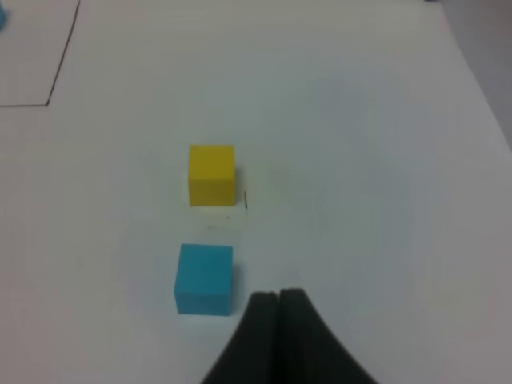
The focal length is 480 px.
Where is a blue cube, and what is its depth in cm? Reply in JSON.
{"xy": [205, 266], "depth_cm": 35.8}
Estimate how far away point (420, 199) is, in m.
0.453
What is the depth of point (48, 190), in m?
0.439
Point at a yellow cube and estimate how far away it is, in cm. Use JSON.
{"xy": [210, 162], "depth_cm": 41.9}
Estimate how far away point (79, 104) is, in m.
0.512
